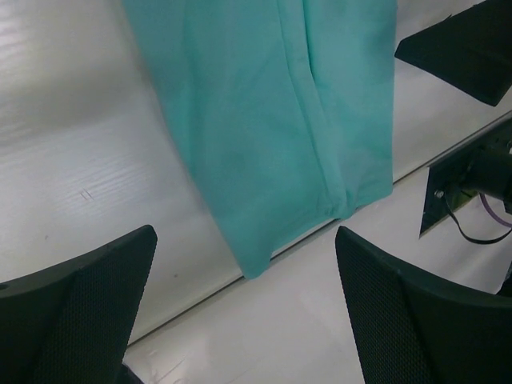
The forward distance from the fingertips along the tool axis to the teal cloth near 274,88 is 5 inches.
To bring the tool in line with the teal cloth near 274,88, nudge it right.
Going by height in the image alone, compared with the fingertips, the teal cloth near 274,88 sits higher.
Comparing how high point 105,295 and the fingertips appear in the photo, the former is lower.
